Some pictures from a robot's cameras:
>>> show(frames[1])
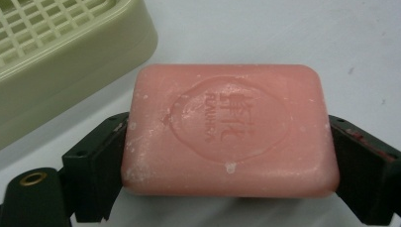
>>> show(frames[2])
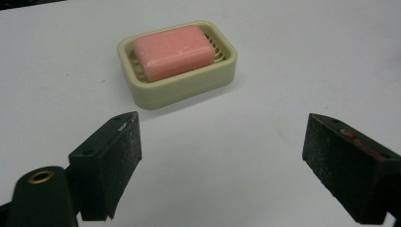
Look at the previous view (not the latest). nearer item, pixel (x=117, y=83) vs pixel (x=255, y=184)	pixel (x=255, y=184)
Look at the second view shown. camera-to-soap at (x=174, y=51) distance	0.217 m
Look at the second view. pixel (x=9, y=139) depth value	0.202 m
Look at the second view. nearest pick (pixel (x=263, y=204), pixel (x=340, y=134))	pixel (x=340, y=134)
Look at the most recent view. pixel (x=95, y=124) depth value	0.216 m
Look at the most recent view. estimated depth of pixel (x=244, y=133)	0.221 m
